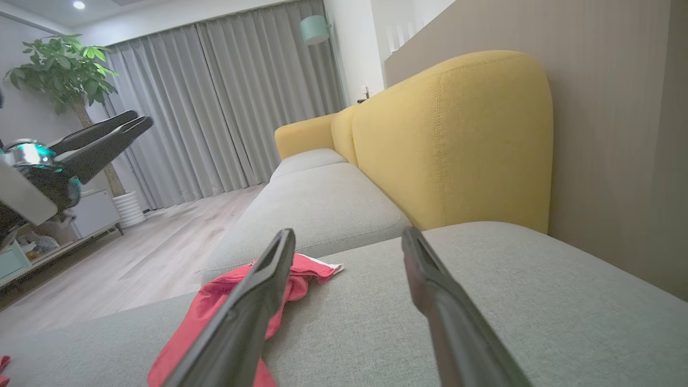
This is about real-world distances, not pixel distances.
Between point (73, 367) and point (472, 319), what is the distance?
489 mm

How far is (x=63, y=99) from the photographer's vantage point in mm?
2395

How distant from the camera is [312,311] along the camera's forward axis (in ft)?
1.08

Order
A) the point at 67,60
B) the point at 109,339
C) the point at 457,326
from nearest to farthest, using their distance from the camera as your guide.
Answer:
the point at 457,326
the point at 109,339
the point at 67,60

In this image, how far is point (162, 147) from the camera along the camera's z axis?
3345mm

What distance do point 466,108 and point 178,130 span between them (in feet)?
12.27

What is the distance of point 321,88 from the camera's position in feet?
11.16

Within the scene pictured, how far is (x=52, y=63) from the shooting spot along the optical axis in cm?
215.1

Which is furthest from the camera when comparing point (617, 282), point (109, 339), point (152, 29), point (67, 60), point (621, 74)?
point (152, 29)

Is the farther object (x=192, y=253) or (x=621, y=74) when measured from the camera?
(x=192, y=253)

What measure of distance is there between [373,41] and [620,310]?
6.194 feet

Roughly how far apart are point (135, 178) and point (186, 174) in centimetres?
65.5

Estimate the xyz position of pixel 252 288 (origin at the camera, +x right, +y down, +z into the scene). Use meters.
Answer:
(-0.027, 0.022, 0.078)

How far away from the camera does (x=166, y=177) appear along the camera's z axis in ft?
11.30

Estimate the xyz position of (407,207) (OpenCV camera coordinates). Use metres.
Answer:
(0.189, -0.022, 0.794)

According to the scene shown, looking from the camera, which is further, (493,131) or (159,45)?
(159,45)

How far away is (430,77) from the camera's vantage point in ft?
1.92

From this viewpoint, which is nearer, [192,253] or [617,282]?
[617,282]

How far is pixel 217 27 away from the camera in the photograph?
305.7 cm

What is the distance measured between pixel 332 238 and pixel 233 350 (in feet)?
1.88

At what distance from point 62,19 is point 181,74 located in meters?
1.25

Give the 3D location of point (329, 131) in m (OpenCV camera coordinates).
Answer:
(-0.152, -0.853, 2.713)

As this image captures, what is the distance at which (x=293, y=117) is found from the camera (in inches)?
135.95
